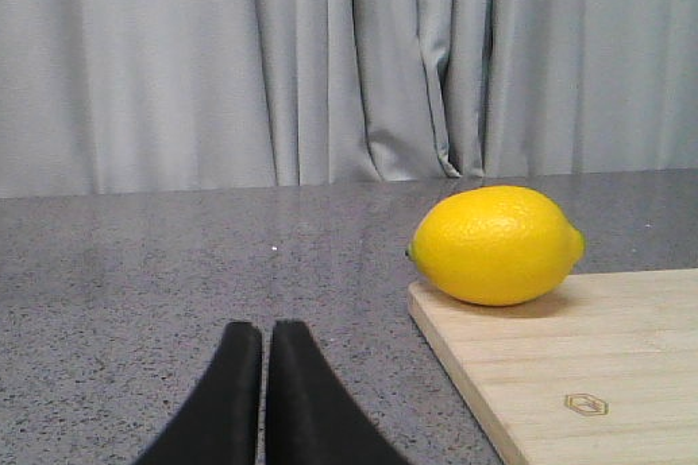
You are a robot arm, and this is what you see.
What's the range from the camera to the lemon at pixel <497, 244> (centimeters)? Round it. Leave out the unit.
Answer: 35
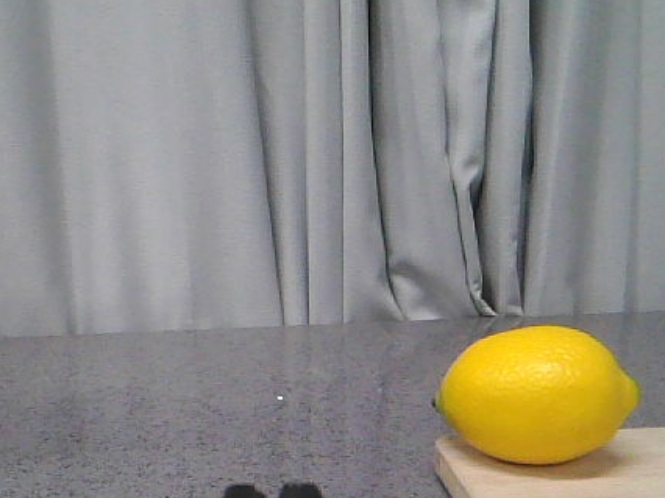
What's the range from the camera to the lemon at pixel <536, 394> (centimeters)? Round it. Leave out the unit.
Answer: 35
